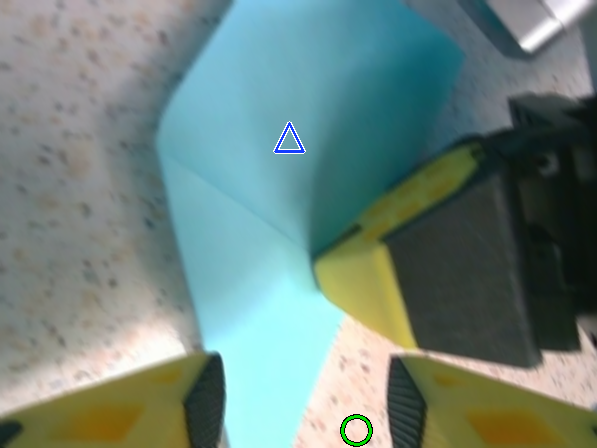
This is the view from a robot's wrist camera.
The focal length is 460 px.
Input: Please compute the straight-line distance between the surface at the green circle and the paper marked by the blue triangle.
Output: Roughly 114 mm.
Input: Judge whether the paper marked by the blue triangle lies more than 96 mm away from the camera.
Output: yes
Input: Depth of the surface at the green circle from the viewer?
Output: Somewhere near 179 mm.
